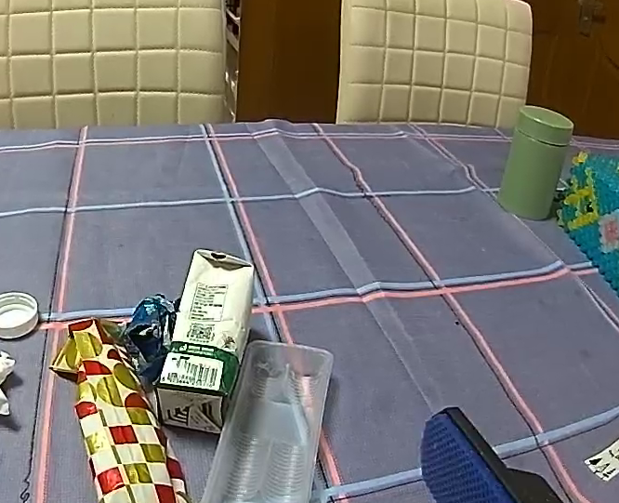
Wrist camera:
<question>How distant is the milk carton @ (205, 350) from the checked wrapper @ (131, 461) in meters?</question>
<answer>about 0.075 meters</answer>
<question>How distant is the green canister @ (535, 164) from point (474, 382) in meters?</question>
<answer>about 0.296 meters</answer>
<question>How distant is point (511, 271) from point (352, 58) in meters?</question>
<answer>about 0.522 meters</answer>
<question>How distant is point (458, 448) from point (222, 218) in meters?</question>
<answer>about 0.435 meters</answer>
